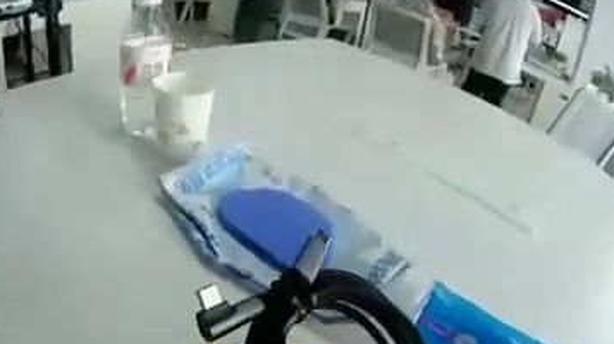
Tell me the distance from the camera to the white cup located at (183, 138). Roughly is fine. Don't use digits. Thirty-six centimetres.
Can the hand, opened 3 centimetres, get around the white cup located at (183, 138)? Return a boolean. False
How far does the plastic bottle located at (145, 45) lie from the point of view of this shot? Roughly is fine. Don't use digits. Thirty-six centimetres.
